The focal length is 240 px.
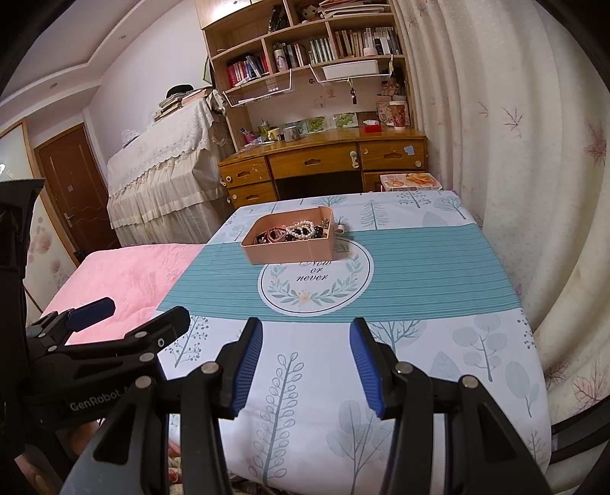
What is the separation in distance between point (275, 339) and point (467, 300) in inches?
11.15

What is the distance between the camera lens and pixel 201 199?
1.344 meters

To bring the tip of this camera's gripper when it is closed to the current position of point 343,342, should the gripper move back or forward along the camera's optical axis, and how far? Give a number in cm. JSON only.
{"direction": "forward", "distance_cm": 15.3}

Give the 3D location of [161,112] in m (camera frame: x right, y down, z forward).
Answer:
(-1.141, -1.183, 1.289)

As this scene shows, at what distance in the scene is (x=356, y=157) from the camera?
1064 mm

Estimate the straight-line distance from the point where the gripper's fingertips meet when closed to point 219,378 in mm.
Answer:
66

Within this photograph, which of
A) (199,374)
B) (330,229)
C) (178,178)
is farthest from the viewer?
(178,178)

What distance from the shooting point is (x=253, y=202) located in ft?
4.599

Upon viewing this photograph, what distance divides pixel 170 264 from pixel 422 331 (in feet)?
2.851

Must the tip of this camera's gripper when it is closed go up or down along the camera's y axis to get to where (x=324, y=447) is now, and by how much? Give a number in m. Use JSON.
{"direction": "down", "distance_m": 0.152}

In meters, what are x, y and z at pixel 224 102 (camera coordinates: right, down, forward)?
(-0.526, -1.028, 1.178)

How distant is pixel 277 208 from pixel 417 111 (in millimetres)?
1009

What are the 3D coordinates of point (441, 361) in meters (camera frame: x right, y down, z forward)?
(0.160, 0.117, 0.223)

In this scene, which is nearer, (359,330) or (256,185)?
(359,330)

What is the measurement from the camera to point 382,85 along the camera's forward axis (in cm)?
112.8

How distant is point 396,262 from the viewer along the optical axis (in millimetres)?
375

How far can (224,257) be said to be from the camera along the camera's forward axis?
51.3 cm

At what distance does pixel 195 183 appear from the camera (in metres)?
1.288

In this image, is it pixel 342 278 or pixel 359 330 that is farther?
pixel 342 278

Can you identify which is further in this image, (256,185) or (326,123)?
(326,123)

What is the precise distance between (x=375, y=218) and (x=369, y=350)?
451 mm

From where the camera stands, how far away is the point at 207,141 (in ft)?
4.139

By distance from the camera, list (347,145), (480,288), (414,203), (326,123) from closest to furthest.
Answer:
(480,288)
(414,203)
(347,145)
(326,123)

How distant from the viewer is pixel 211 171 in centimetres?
135.2

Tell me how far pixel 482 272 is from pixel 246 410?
40.3cm

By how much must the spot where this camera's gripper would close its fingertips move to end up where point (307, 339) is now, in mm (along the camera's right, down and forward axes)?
(1, 67, 170)

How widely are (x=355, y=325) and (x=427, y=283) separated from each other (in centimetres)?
26.6
